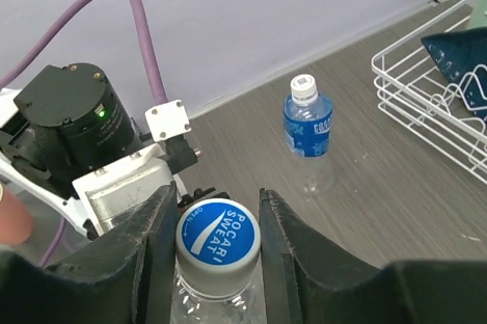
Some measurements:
(1) The white cap seen at (218,233) — how wide is it in reality?
Solution: 2.5 centimetres
(2) Camera-to-white cap seen at (218,233) range?
Solution: 12.8 centimetres
(3) Would a ruler show the blue-labelled bottle seen at (307,108) as wider than 13 centimetres?
Solution: No
